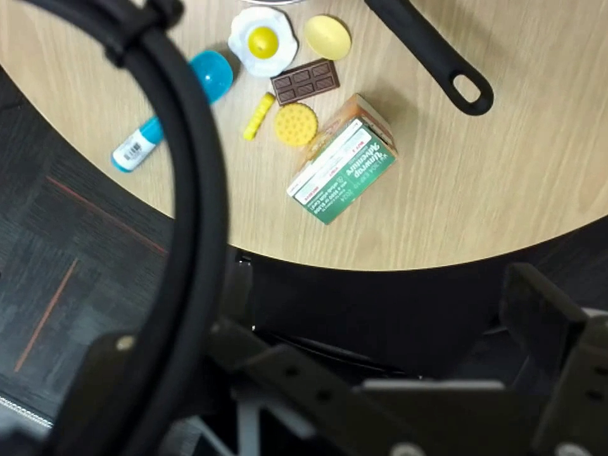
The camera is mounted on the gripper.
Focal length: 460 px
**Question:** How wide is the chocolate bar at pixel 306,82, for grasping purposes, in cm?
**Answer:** Somewhere near 3.3cm.

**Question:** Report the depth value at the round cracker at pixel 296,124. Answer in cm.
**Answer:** The round cracker at pixel 296,124 sits about 50.4cm away.

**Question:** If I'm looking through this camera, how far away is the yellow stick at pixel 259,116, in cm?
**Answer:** Looks like 50.0cm.

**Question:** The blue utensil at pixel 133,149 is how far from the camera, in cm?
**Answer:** Somewhere near 50.8cm.

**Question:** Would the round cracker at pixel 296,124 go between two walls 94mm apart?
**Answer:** Yep.

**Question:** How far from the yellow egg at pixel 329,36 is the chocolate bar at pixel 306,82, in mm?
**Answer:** Just about 48mm.

